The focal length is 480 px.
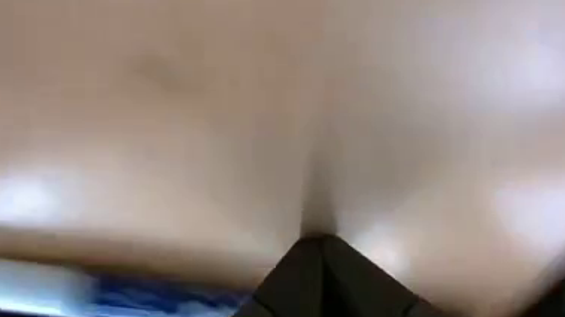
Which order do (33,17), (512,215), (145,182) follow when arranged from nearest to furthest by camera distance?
1. (33,17)
2. (145,182)
3. (512,215)

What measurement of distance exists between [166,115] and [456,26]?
0.054 metres

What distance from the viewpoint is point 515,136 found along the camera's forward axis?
0.341ft

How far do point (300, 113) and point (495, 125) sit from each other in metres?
0.041

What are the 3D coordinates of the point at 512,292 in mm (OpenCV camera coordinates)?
(66, 39, 141)

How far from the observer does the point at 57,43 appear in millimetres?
77

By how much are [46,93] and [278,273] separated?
5.1cm

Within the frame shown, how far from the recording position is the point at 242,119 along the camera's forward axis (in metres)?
0.093

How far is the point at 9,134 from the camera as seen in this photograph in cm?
8.5

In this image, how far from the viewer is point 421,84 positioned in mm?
93

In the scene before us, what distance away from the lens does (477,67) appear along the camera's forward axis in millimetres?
92

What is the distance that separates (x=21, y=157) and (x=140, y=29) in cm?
3.5

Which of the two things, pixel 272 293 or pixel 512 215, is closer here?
pixel 272 293

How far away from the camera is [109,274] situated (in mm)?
112

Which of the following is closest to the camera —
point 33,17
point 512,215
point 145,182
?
point 33,17

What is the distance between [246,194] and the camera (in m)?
0.104

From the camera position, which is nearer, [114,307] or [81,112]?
[81,112]

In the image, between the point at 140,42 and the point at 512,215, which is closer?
the point at 140,42

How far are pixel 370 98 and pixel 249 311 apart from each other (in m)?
0.048

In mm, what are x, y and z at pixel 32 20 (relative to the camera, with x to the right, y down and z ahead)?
(-39, -22, 73)

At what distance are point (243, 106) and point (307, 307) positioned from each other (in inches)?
1.53

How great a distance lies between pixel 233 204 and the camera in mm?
105

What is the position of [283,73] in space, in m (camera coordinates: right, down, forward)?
(0.000, -0.015, 0.088)
